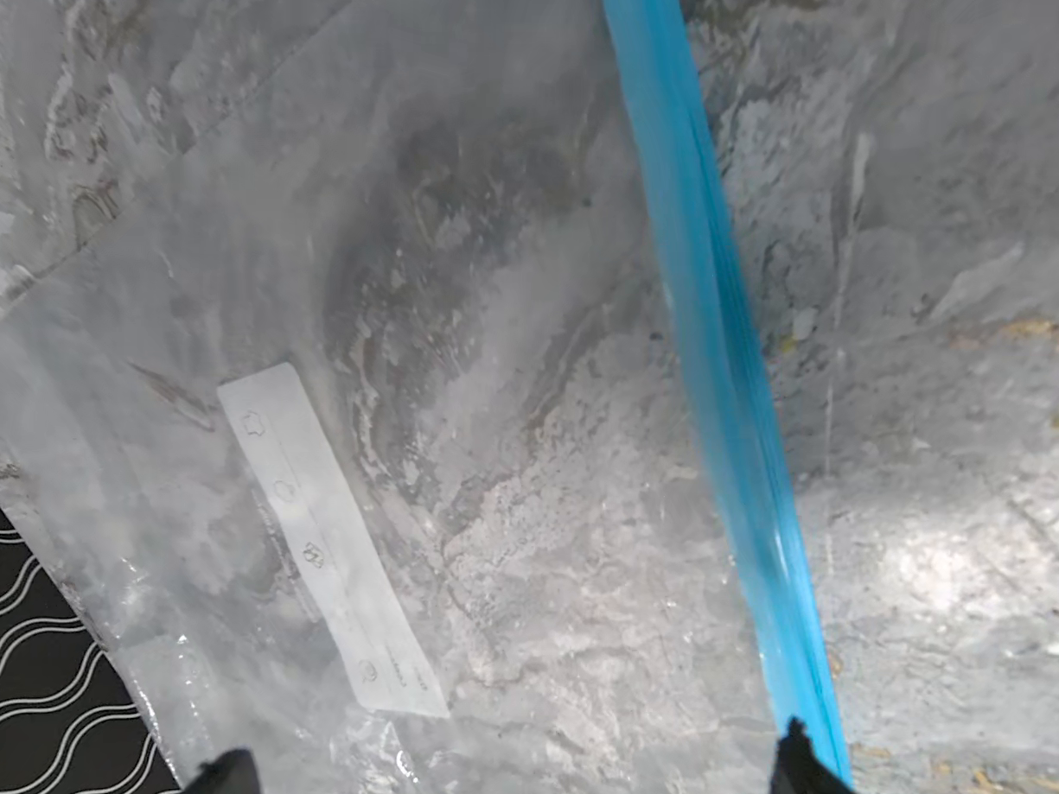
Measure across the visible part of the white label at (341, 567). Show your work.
Real size ≈ 14.0 cm
Opposite edges: (252, 375), (408, 712)
Size in pixels = √((408 - 252)² + (712 - 375)²) = 371 px
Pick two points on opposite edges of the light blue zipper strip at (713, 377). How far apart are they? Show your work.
Real size ≈ 1.6 cm
Opposite edges: (685, 384), (763, 366)
Size in pixels = √((763 - 685)² + (384 - 366)²) = 80 px
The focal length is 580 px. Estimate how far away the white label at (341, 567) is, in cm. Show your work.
Distance from the camera = focal length × real size / size in pixels = 580 × 14.0 / 371 = 21.9 cm
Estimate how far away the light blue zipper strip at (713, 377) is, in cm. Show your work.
Distance from the camera = focal length × real size / size in pixels = 580 × 1.6 / 80 = 11.6 cm
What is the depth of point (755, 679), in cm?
14.9
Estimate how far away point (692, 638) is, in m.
0.154
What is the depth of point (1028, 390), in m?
0.099
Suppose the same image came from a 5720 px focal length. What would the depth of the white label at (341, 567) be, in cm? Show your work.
Distance from the camera = focal length × real size / size in pixels = 5720 × 14.0 / 371 = 215.8 cm
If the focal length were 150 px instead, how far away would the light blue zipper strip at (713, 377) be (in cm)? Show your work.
Distance from the camera = focal length × real size / size in pixels = 150 × 1.6 / 80 = 3.0 cm
